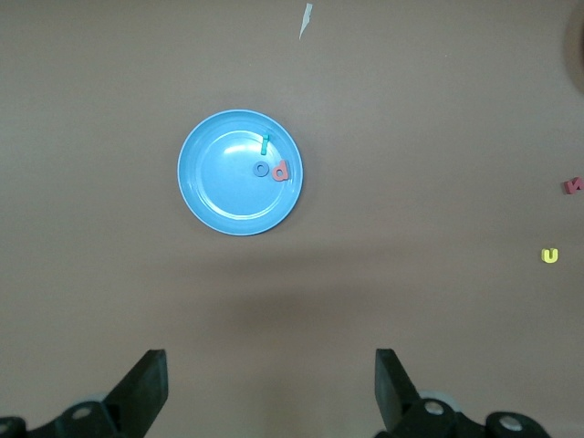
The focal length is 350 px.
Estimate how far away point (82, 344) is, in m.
0.628
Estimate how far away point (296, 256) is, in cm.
60.3
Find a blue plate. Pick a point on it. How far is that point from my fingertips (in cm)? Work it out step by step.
Where the fingertips would meet: at (272, 356), depth: about 16.4 cm
Blue plate: at (220, 201), depth: about 58.3 cm
Forward = object depth - fingertip depth = 58.3 - 16.4 = 41.9 cm
Right of the fingertips: about -11.2 cm
Down from the fingertips: about -9.8 cm
Total distance = sqrt(forward^2 + right^2 + down^2) = sqrt(41.9^2 + (-11.2)^2 + (-9.8)^2) = 44.5 cm
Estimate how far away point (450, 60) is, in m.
0.557
